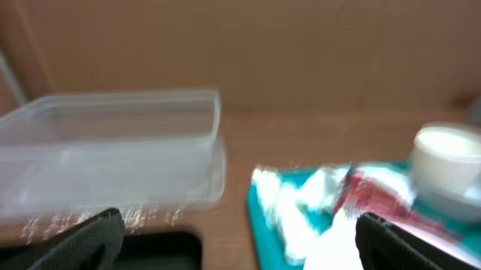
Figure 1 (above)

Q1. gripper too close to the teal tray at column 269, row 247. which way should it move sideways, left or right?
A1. left

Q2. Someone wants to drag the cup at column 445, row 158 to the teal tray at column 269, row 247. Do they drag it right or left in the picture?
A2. left

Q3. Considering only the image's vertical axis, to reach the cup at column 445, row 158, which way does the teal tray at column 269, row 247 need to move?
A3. up

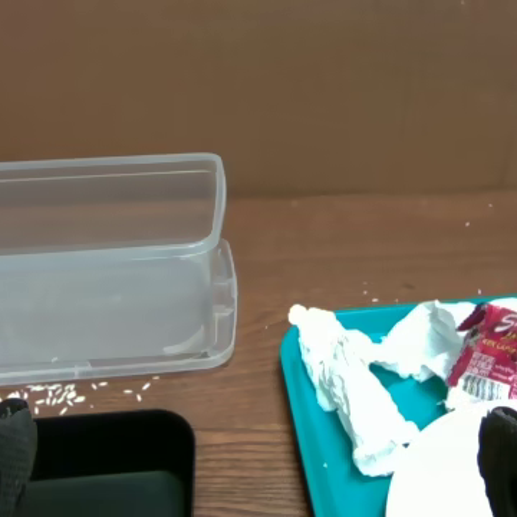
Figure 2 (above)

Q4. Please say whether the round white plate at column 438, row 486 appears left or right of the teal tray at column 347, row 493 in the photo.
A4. right

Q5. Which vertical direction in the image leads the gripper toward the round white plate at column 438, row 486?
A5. down

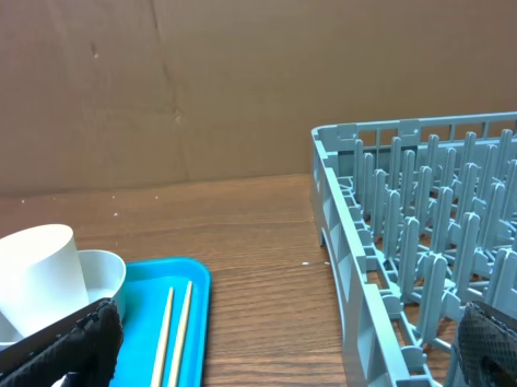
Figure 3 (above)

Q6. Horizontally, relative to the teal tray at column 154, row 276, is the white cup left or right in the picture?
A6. left

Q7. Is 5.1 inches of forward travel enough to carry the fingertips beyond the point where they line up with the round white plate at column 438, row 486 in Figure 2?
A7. yes

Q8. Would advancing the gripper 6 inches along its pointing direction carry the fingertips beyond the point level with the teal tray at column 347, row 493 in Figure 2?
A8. yes

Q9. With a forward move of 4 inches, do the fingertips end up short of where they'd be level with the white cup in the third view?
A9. yes

